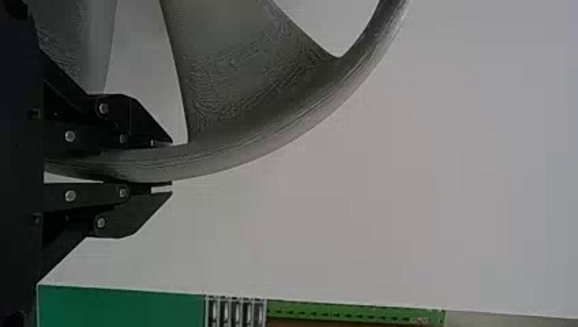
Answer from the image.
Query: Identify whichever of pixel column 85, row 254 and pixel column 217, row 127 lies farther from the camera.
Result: Pixel column 85, row 254.
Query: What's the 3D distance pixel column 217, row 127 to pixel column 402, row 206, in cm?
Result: Approximately 22.4 cm.
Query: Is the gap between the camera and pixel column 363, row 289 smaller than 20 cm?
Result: No.
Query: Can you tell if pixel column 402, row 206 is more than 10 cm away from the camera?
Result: Yes.
